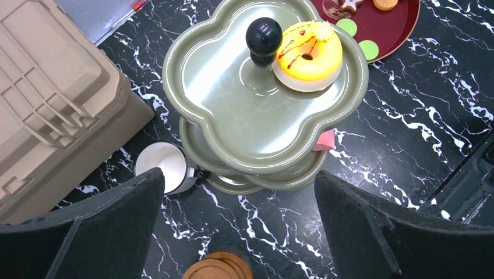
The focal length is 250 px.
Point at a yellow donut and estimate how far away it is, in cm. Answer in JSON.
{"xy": [309, 53], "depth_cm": 23.7}
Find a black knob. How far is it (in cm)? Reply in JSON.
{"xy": [264, 32], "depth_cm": 18.7}
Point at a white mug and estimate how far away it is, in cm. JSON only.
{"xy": [163, 156], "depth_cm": 40.3}
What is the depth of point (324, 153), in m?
0.342
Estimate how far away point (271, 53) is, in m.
0.196
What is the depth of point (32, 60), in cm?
30.7
